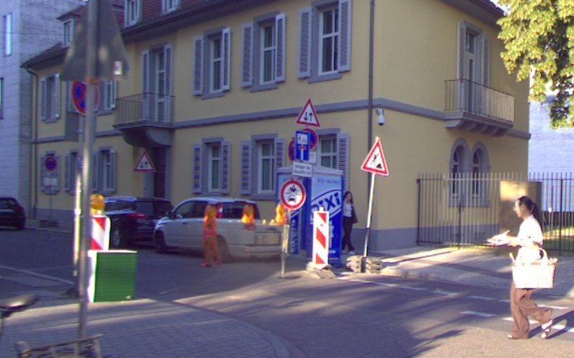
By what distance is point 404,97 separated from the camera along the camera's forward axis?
20.0 m

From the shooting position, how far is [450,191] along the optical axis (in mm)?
22012

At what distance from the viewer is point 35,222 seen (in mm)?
35155

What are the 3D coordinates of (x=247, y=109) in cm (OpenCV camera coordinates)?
(-123, -226, 2409)

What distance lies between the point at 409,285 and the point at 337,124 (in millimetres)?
8951

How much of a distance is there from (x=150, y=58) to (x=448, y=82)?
13334 mm

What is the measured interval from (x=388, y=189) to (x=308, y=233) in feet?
14.5

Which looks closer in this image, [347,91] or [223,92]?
[347,91]

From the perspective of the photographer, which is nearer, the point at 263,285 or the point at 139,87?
the point at 263,285

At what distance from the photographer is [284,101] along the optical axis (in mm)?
22517

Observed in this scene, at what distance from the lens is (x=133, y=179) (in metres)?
30.6

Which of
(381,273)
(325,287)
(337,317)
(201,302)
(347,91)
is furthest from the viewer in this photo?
(347,91)

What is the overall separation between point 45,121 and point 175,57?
1245 cm

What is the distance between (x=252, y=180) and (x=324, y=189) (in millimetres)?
8054

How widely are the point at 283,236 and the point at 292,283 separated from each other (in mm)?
1666

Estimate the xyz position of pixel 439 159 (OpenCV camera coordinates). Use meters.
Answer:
(4.80, -0.62, 21.47)

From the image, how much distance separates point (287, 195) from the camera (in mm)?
14264

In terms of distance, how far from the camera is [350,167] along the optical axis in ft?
65.7

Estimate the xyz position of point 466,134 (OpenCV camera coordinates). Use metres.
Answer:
(6.05, -1.47, 22.84)

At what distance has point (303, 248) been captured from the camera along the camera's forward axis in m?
15.8

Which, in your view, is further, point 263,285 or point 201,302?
point 263,285

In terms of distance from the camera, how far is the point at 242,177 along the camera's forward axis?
24.1 m

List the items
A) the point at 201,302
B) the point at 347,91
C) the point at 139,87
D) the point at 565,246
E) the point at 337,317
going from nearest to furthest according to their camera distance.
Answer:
the point at 337,317
the point at 201,302
the point at 565,246
the point at 347,91
the point at 139,87
